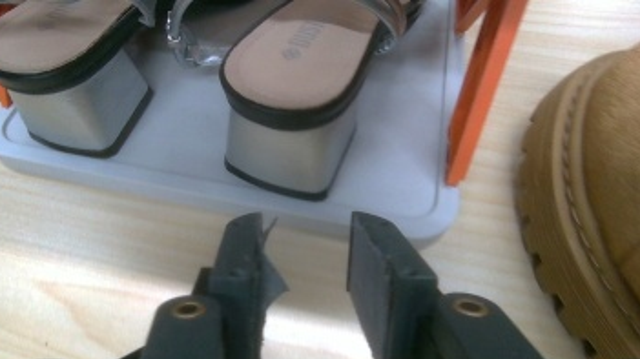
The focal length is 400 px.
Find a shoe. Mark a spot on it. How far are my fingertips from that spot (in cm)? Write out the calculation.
Where the fingertips would meet: at (302, 242), depth: about 11.2 cm
Shoe: at (589, 168), depth: about 14.5 cm
Ahead = object depth - fingertip depth = 14.5 - 11.2 = 3.3 cm
Right of the fingertips: about 10.9 cm
Down from the fingertips: about -2.5 cm
Straight-line distance = sqrt(ahead^2 + right^2 + down^2) = sqrt(3.3^2 + 10.9^2 + (-2.5)^2) = 11.7 cm
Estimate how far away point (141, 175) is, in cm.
18.9
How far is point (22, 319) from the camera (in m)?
0.169
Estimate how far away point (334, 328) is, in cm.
16.2
